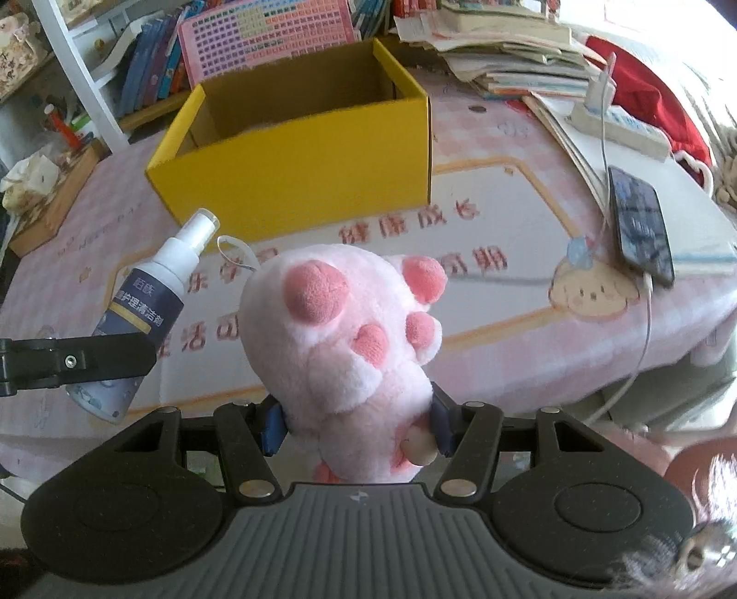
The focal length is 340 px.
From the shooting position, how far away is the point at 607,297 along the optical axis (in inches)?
9.76

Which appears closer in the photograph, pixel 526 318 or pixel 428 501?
pixel 428 501

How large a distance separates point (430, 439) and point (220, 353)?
0.708 feet

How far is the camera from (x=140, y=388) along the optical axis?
10.33 inches

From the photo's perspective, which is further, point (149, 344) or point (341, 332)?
point (149, 344)

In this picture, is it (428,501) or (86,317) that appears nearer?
(428,501)

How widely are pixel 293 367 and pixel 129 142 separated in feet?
2.519

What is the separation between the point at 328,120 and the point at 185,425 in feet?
0.745

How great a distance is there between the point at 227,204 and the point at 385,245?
14.7 cm

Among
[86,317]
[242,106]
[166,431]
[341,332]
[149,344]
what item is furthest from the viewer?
[242,106]

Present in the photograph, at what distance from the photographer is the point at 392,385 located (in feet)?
0.338

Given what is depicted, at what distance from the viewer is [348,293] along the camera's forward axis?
0.321 feet

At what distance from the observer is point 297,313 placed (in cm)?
9.3

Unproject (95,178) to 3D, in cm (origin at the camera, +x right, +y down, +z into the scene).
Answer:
(-53.1, -26.4, 51.4)

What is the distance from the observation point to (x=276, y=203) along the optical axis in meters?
0.293

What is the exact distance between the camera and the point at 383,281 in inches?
4.14

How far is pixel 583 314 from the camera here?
0.245 meters

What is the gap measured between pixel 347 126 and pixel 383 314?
0.635ft

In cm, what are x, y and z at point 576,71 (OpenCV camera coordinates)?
(34.7, -37.3, 36.3)

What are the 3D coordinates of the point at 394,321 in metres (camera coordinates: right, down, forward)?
(0.011, 0.004, 0.105)

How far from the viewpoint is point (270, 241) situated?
327mm

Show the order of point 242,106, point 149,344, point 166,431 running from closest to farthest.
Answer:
1. point 166,431
2. point 149,344
3. point 242,106

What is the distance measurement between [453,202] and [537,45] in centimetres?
33.3
